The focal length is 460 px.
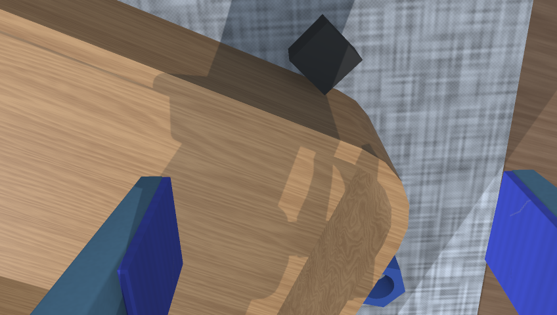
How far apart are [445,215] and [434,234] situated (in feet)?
0.050

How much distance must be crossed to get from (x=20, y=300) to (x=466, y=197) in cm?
30.5

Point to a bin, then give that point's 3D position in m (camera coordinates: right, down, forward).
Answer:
(222,170), at (-0.033, 0.008, 0.271)

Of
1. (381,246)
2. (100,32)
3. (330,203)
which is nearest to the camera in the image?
(100,32)

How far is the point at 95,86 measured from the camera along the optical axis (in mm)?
248

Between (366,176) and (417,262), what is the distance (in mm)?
93

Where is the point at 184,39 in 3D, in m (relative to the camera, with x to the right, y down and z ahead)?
(-0.045, -0.057, 0.219)

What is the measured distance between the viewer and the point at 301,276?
299mm

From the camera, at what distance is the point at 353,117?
219mm

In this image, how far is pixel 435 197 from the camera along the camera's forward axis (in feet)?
0.930

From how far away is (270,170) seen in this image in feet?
0.890

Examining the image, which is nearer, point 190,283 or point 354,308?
point 354,308

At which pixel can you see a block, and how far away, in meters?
[323,55], 0.219 meters

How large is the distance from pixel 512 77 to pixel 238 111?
0.163 metres

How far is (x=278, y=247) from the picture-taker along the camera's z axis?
29.6cm

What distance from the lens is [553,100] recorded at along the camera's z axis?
257 millimetres

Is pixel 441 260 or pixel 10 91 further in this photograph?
pixel 441 260

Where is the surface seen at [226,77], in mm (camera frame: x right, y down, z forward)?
(-22, -34, 194)

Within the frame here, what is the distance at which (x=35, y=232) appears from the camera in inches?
11.41
